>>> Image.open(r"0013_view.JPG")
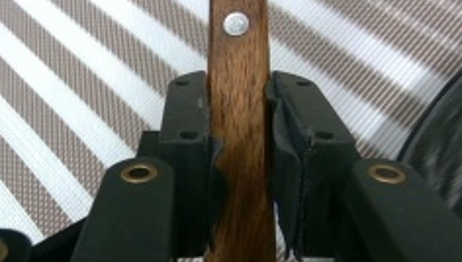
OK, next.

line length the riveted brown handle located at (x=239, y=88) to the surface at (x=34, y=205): 0.10 meters
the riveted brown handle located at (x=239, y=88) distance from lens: 0.11 meters
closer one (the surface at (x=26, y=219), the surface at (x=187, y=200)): the surface at (x=187, y=200)
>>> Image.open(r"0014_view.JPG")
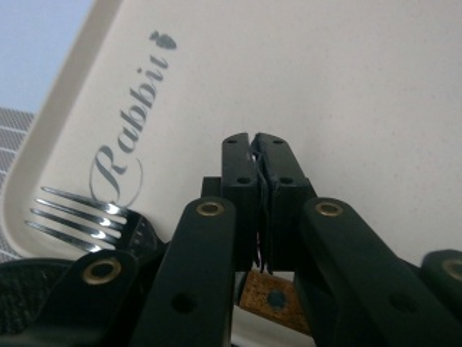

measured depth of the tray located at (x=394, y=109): 0.13 meters
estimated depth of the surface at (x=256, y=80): 0.15 meters
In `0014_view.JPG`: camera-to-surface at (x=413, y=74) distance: 0.13 meters
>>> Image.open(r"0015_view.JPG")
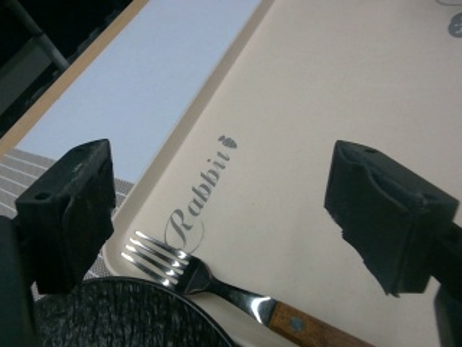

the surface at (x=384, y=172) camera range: 0.09 meters
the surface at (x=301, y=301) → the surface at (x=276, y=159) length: 0.10 meters
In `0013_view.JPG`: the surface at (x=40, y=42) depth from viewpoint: 0.19 meters
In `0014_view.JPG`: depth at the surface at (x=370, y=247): 0.06 meters
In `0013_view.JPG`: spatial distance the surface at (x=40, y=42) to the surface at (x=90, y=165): 0.07 meters
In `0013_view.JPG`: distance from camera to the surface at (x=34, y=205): 0.16 meters
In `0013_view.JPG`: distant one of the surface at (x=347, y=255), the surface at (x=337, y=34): the surface at (x=337, y=34)
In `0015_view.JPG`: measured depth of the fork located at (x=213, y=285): 0.18 meters
